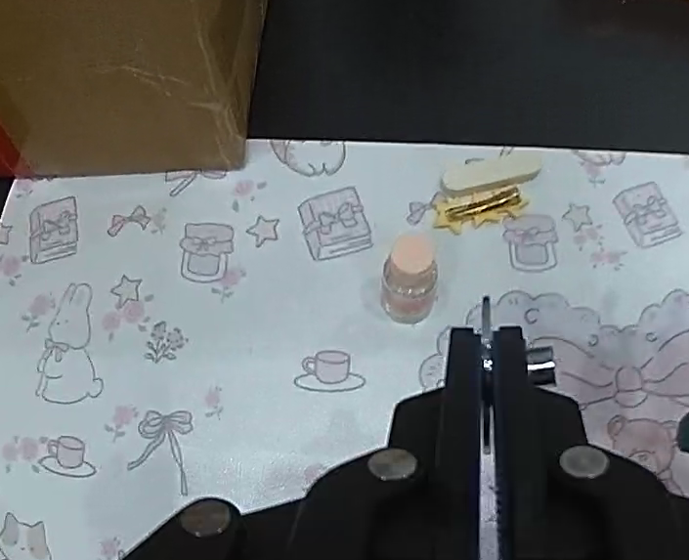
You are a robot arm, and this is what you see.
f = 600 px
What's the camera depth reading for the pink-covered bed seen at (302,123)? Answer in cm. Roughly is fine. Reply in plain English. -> I can't find the pink-covered bed in this picture.
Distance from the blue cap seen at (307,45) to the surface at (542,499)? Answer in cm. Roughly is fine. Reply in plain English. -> This image doesn't seem to have a blue cap in it.
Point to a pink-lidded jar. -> (410,286)
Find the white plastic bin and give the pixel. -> I can't see the white plastic bin here.
